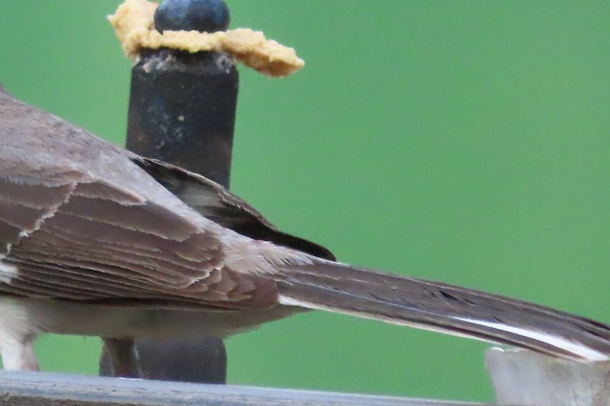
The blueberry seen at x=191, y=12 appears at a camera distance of 375 mm.
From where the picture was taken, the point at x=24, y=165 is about 356 mm away.
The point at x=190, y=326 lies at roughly 346 mm from the camera.
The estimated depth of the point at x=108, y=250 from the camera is 334 mm.
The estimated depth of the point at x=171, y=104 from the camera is 378 mm.
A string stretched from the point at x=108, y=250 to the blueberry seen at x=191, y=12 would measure 67 mm.
